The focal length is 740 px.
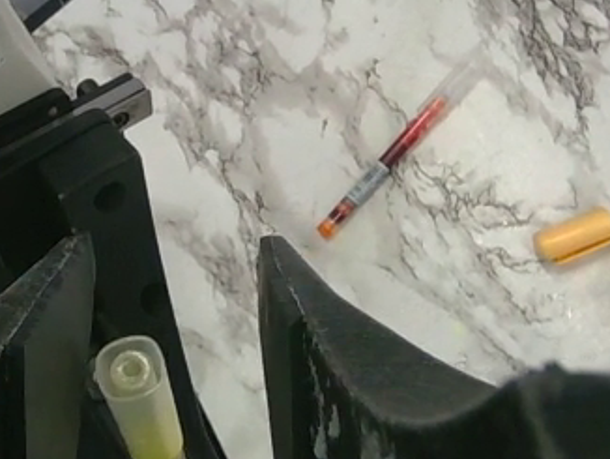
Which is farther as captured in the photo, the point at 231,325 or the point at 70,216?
the point at 231,325

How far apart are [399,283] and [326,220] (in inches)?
2.35

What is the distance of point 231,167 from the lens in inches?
20.29

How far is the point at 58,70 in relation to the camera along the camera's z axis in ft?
1.977

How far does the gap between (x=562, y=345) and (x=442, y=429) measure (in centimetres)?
39.5

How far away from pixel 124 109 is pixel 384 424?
0.459 feet

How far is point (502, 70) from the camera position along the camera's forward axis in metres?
0.470

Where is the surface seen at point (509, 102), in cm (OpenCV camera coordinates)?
(12.4, -7.8, 46.2)

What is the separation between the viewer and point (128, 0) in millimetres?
599

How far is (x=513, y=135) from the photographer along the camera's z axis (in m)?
0.456

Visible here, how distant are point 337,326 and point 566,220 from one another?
1.191 ft

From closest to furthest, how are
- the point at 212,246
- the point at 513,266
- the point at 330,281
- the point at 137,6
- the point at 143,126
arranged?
1. the point at 513,266
2. the point at 330,281
3. the point at 212,246
4. the point at 143,126
5. the point at 137,6

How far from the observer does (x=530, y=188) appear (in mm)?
444

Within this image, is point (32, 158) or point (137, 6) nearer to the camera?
point (32, 158)

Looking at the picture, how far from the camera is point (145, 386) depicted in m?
0.138

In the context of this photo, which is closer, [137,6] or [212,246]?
[212,246]

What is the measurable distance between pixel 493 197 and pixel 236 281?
0.553 ft

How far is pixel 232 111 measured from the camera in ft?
1.736

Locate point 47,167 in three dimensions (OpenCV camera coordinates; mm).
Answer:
(-56, -13, 153)

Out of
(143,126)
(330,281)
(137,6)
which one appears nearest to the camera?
(330,281)

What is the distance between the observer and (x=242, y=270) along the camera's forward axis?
1.606ft

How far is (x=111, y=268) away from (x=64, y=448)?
0.060 metres

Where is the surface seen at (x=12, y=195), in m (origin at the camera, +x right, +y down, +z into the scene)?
(-0.064, -0.007, 0.154)
